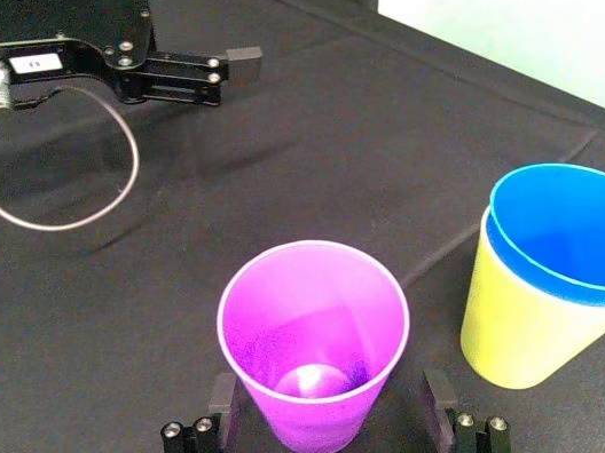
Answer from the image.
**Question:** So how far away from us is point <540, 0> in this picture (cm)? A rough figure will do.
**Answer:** Its depth is about 64 cm.

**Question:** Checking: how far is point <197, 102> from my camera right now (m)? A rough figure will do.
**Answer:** Estimated at 0.24 m.

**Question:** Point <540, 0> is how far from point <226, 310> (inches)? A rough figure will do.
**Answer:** Approximately 27 in.

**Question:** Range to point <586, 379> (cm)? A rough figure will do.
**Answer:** 21 cm.

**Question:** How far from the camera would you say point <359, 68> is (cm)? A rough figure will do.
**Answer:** 44 cm.

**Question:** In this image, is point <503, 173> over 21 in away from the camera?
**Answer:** no

